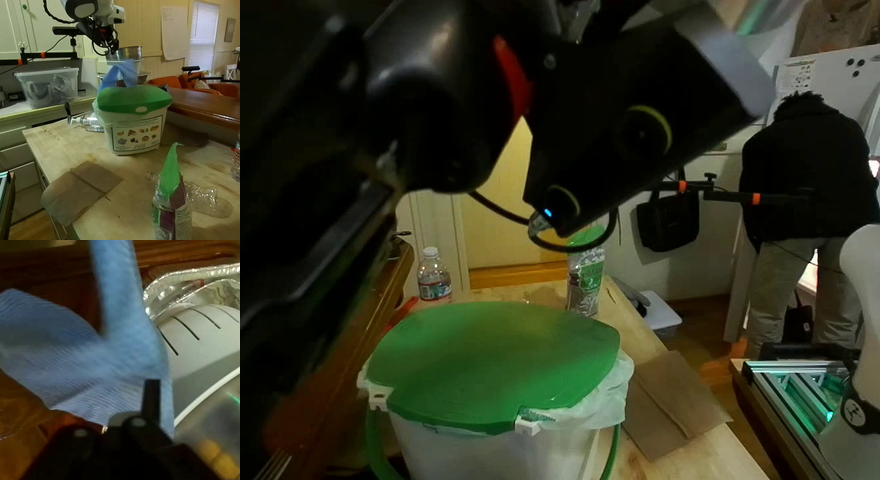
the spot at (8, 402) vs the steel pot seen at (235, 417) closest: The steel pot seen at (235, 417).
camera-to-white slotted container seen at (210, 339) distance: 38.7 cm.
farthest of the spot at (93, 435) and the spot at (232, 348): The spot at (232, 348).
